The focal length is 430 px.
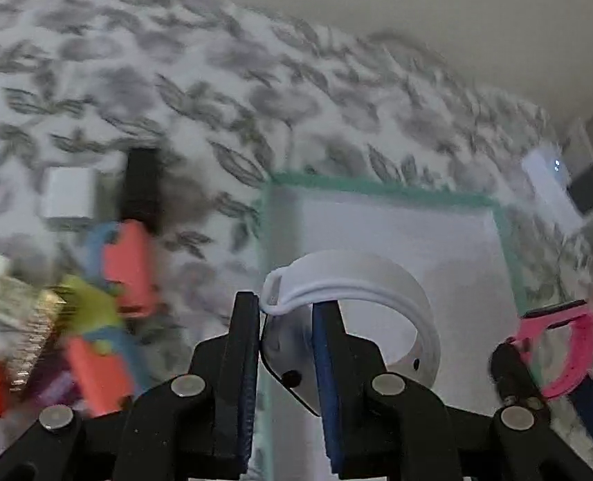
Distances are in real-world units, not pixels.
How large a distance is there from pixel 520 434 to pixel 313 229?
0.27 m

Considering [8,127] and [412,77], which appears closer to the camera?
[8,127]

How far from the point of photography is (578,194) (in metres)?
0.40

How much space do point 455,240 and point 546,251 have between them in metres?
0.13

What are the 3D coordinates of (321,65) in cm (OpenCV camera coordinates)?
(2.8, -18.5, 42.7)

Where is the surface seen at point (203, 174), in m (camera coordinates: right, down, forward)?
(-0.073, -0.052, 0.328)

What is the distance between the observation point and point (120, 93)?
338mm

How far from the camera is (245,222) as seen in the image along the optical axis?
32.0cm

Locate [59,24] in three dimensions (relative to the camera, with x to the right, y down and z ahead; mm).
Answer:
(-252, -224, 357)

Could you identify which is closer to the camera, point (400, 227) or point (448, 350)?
point (448, 350)

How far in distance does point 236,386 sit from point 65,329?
0.18m

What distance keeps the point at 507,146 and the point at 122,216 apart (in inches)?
16.98

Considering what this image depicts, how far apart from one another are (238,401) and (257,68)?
1.245ft

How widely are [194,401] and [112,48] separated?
0.39 meters

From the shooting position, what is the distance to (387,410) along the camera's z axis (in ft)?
0.25

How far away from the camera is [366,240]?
340mm

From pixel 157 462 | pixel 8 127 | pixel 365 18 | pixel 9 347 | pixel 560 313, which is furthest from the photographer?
pixel 365 18

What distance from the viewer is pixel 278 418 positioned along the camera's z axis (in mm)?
260

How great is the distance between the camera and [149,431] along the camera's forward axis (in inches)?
2.66

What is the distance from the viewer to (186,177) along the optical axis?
0.32 metres

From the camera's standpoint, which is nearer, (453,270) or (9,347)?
(9,347)

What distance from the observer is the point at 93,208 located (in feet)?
0.87

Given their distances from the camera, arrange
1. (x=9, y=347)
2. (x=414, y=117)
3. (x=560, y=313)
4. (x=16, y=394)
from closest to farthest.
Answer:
(x=560, y=313) < (x=16, y=394) < (x=9, y=347) < (x=414, y=117)
